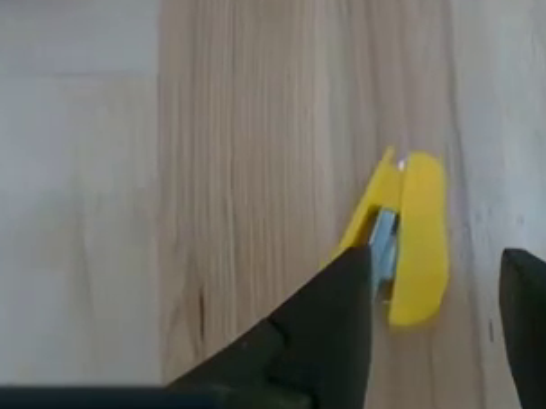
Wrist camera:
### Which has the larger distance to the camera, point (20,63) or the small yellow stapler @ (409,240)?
Looks like point (20,63).

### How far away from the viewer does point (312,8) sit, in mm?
155 millimeters or so.

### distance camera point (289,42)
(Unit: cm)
Roughly 15.5 centimeters from the viewpoint.

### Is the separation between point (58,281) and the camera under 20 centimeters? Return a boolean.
true

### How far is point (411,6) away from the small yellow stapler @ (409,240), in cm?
Roughly 6.5 centimeters.

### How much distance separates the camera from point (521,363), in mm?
It's about 90 millimeters away.

